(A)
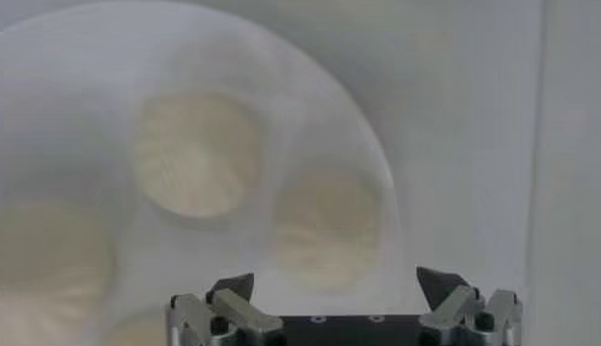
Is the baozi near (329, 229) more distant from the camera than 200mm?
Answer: Yes
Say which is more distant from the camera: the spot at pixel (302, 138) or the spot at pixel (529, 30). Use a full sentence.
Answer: Of the pair the spot at pixel (302, 138) and the spot at pixel (529, 30), the one farther out is the spot at pixel (529, 30).
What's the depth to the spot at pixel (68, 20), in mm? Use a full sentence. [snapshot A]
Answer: Seen from the camera, the spot at pixel (68, 20) lies at a depth of 234mm.
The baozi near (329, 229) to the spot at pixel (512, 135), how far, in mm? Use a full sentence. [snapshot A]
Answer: The baozi near (329, 229) and the spot at pixel (512, 135) sit about 233mm from each other.
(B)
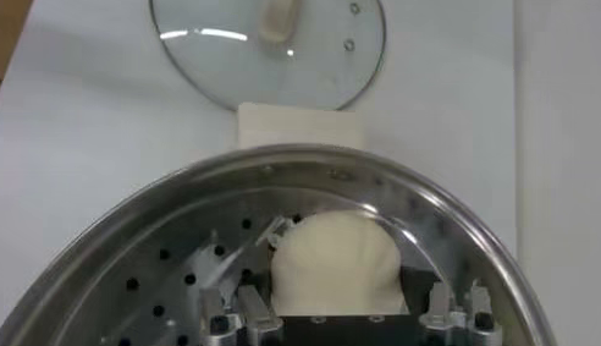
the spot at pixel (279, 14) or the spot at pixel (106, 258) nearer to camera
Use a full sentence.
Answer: Of the spot at pixel (279, 14) and the spot at pixel (106, 258), the shallower in depth is the spot at pixel (106, 258).
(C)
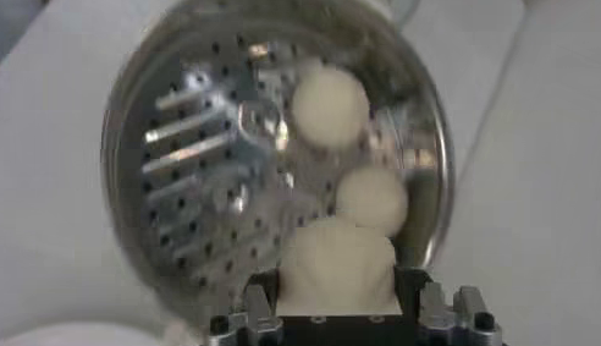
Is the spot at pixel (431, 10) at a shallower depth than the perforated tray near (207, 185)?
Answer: No
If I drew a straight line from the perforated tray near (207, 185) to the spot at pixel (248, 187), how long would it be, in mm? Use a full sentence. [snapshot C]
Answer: The spot at pixel (248, 187) lies at a distance from the perforated tray near (207, 185) of about 38mm.
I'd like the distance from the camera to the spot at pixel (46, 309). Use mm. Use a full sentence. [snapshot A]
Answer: The spot at pixel (46, 309) lies at roughly 241mm from the camera.
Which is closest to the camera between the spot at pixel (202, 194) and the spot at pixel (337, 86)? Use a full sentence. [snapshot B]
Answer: In the depth comparison of the spot at pixel (202, 194) and the spot at pixel (337, 86), the closer one is the spot at pixel (202, 194).
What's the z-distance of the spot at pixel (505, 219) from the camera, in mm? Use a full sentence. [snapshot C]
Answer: The camera depth at the spot at pixel (505, 219) is 559mm.
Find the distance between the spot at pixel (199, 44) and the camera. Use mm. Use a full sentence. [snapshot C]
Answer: The spot at pixel (199, 44) has a depth from the camera of 357mm.
